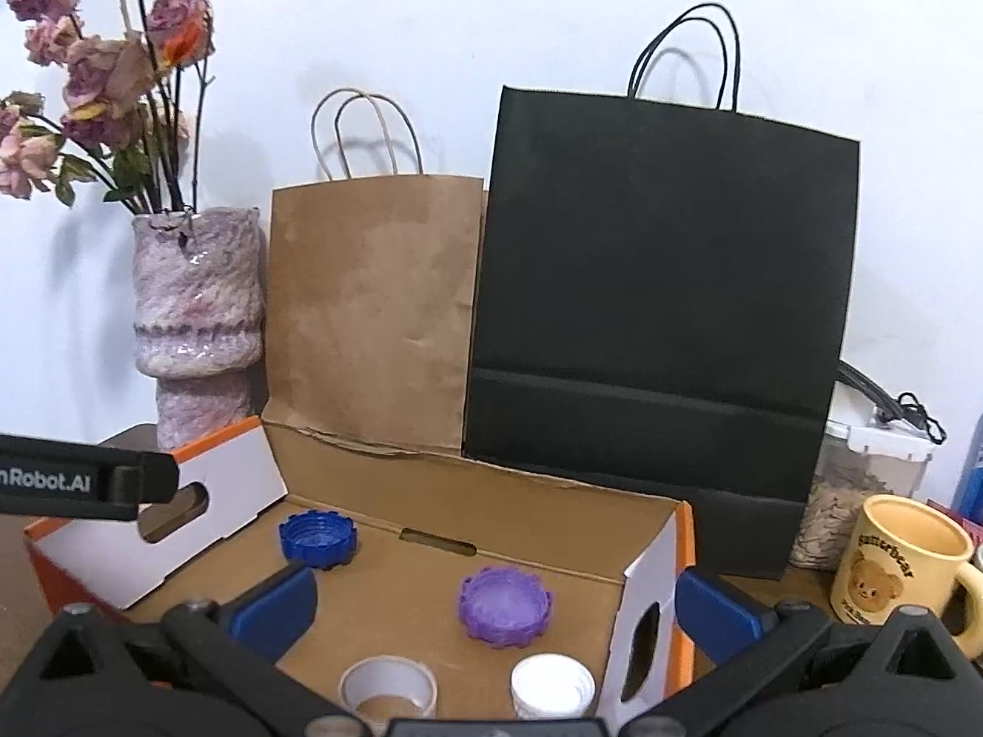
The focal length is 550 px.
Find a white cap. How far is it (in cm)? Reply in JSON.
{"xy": [552, 684], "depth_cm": 25.2}
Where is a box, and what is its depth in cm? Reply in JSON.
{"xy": [437, 518], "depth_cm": 39.5}
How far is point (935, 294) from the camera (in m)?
0.38
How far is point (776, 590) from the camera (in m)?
0.36
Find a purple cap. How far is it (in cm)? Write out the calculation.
Position in the image: (502, 601)
Endpoints: (457, 607), (551, 607)
Span in the image = 551 − 457 = 94 px
True span ≈ 5.3 cm
Distance from the camera = focal length × true span / span in the image = 550 × 5.3 / 94 = 31.0 cm
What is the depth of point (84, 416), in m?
0.64
